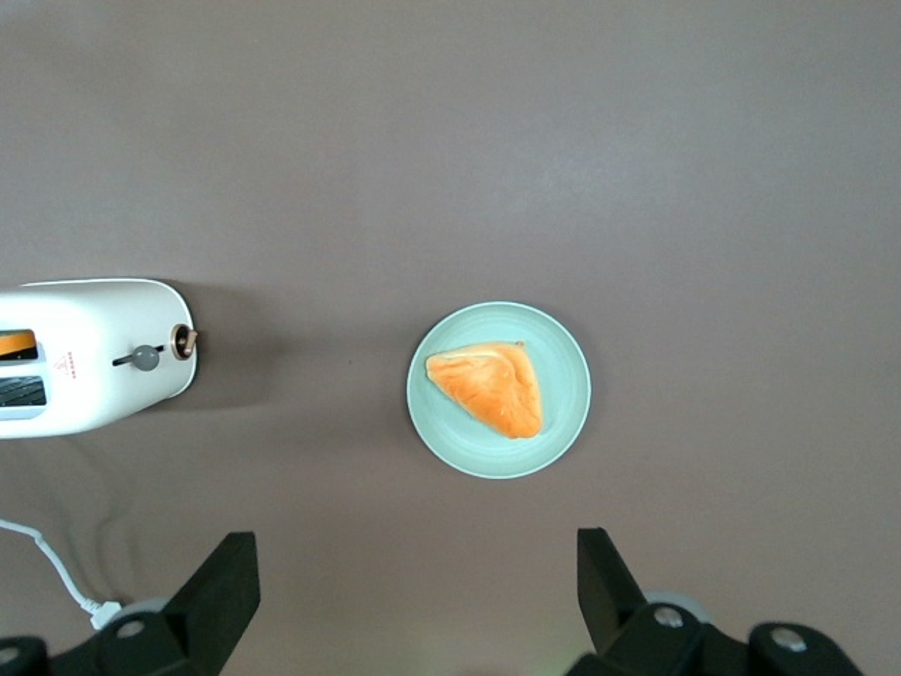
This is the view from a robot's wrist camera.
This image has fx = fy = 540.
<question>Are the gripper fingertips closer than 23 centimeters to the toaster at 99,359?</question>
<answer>no</answer>
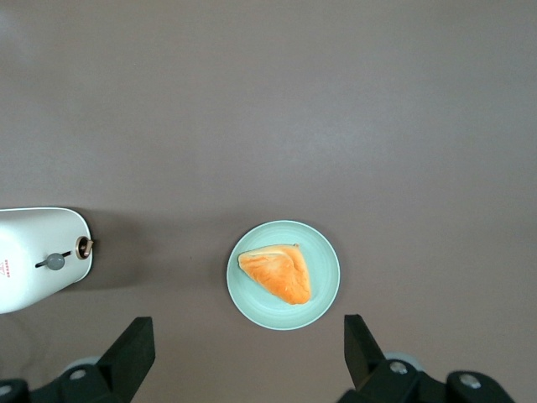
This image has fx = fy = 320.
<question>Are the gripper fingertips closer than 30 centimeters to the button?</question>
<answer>no</answer>
